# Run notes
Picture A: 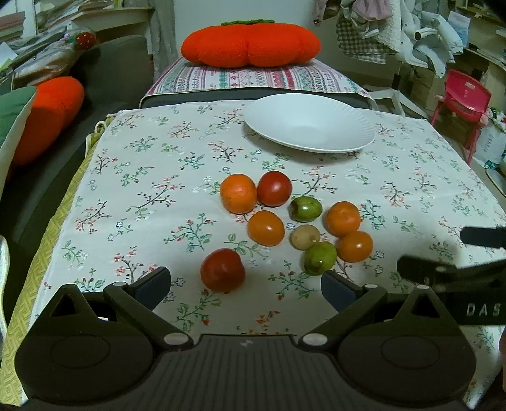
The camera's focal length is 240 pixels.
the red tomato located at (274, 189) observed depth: 25.3 cm
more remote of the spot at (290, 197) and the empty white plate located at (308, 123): the empty white plate located at (308, 123)
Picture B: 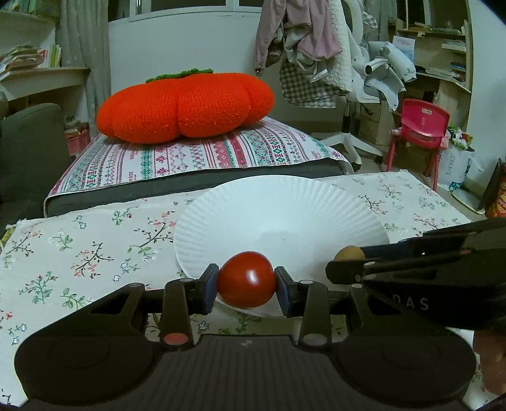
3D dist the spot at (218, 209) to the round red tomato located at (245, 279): 14.9 cm
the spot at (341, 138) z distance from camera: 134.4 cm
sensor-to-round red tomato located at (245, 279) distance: 13.0 cm
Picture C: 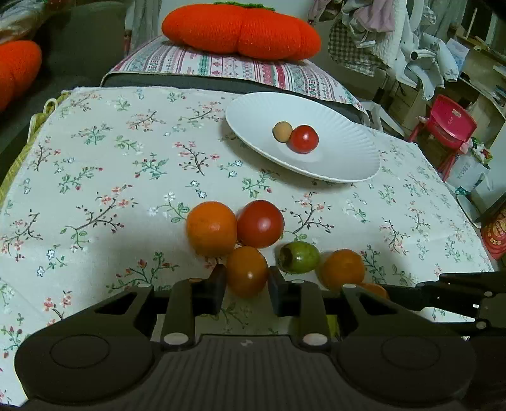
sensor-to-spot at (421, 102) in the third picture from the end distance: 146.8 cm
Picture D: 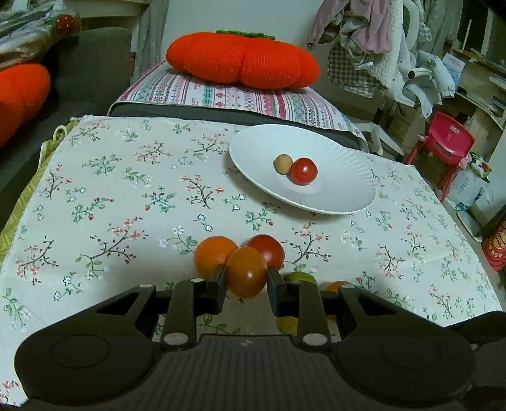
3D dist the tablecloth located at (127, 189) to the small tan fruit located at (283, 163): 21.2 cm
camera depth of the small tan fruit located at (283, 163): 32.6 cm
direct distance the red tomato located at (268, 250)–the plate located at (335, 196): 15.4 cm
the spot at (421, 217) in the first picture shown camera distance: 25.2 cm
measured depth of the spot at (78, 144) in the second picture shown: 124.2 cm
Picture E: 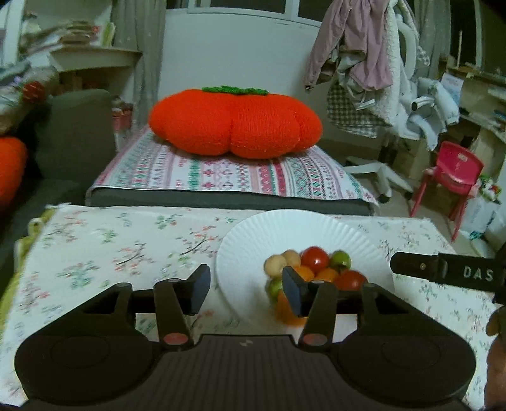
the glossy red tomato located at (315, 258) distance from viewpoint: 27.2 cm
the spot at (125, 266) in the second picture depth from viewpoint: 22.4 cm
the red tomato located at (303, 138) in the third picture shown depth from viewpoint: 28.6 cm
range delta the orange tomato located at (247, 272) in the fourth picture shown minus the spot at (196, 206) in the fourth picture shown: -11.5 cm
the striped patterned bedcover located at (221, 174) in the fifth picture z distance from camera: 39.7 cm
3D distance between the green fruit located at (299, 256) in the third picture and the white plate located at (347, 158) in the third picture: 18.8 cm
